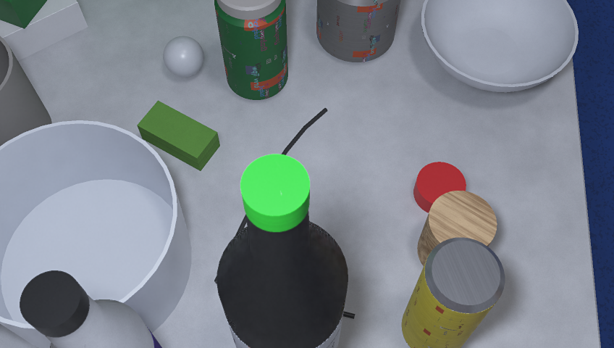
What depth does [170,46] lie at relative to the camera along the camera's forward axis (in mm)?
667

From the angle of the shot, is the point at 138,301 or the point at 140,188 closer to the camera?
the point at 138,301

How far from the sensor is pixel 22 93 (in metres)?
0.595

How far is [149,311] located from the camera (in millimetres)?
536

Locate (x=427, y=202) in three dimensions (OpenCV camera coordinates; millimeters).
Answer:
(106, 25, 612)

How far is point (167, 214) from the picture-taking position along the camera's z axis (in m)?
0.620

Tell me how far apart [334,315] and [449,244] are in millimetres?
115

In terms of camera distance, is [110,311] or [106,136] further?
[106,136]

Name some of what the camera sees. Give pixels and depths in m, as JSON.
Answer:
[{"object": "block", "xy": [179, 135], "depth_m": 0.635}, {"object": "bowl", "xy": [500, 40], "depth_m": 0.713}, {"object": "can", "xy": [452, 294], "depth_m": 0.451}, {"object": "bottle", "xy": [282, 264], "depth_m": 0.342}]

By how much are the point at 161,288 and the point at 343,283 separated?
189 mm

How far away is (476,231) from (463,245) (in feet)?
0.284

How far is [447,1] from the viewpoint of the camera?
711 mm

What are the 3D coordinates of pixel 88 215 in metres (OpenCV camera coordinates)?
(-0.194, 0.037, 0.619)

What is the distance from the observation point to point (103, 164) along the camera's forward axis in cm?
61.4

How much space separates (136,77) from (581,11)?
1291 millimetres

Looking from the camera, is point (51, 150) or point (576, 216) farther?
point (576, 216)

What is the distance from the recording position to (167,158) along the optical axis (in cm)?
65.2

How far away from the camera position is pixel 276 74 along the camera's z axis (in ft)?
2.138
